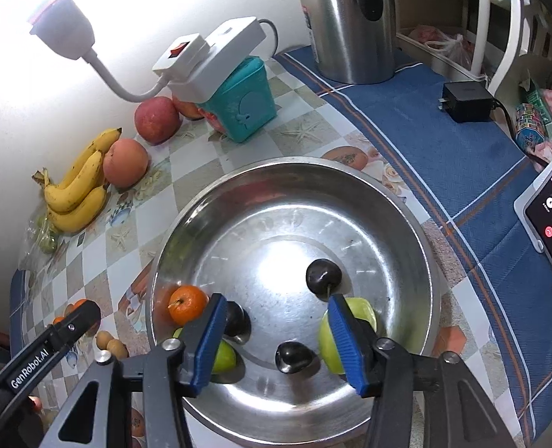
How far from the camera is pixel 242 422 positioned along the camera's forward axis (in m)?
0.135

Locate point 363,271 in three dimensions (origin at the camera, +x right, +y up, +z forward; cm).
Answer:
(7.0, -3.7, 17.9)

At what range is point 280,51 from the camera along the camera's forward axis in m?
0.369

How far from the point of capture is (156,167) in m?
0.309

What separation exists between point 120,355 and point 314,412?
0.662 ft

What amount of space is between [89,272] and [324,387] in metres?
0.339

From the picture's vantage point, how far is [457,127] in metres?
0.210

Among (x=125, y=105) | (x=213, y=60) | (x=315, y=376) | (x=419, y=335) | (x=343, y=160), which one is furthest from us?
(x=125, y=105)

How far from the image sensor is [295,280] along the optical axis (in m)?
0.192

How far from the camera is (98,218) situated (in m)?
0.311

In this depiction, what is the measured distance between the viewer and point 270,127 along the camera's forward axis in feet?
0.906

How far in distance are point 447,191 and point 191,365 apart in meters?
0.241

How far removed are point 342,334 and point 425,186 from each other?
0.178 metres

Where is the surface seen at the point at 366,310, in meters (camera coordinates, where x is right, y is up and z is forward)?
(0.059, -0.055, 0.139)

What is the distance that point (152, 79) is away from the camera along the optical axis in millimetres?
315

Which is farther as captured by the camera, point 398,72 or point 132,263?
point 398,72

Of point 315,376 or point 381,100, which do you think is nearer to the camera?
point 315,376

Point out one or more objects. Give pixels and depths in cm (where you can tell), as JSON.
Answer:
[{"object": "black charger", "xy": [466, 100]}, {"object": "stand", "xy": [529, 218]}, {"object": "steel bowl", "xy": [412, 243], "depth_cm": 15.0}, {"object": "steel kettle", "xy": [350, 23]}, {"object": "teal box", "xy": [246, 104], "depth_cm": 23.9}, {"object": "white power strip", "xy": [207, 58], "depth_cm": 17.3}]
